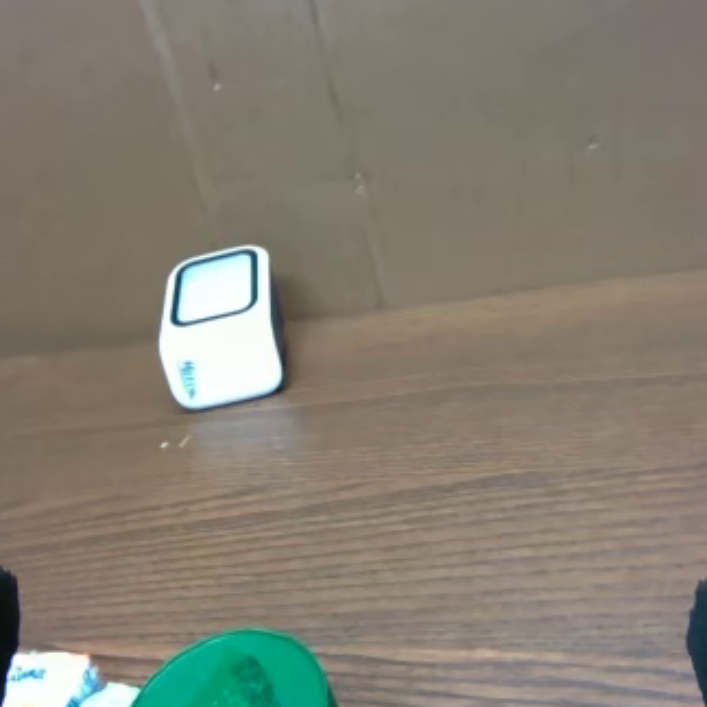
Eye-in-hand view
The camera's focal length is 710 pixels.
Operator: Which direction and how far sideways to align the fingertips with the green-lidded jar at (238, 688)?
A. 3.4 cm right
B. 3.4 cm left
Robot: B. 3.4 cm left
Operator: Seen from my wrist camera, is the green-lidded jar at (238, 688) above or below my line, and how far?
A. 10.2 cm up
B. 10.2 cm down
Robot: B. 10.2 cm down
Operator: How far ahead of your fingertips is the green-lidded jar at (238, 688), counting only the way the gripper faces?
A. 7.0 cm
B. 3.9 cm
Robot: A. 7.0 cm
